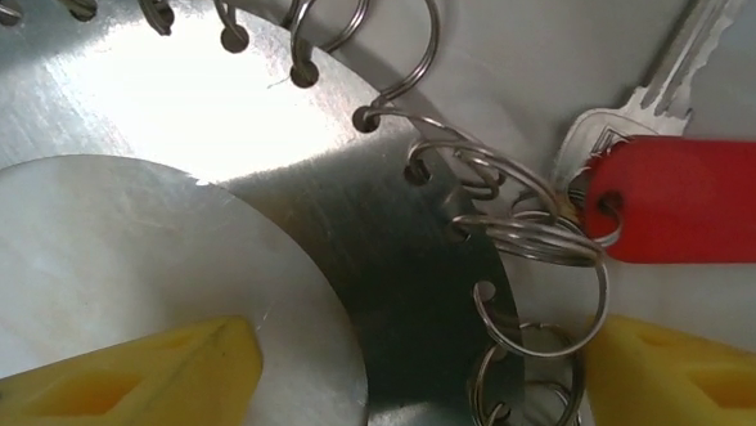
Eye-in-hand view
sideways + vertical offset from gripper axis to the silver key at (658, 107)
42 mm right / 41 mm up
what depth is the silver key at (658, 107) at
about 86 mm
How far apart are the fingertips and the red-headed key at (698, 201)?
about 55 mm
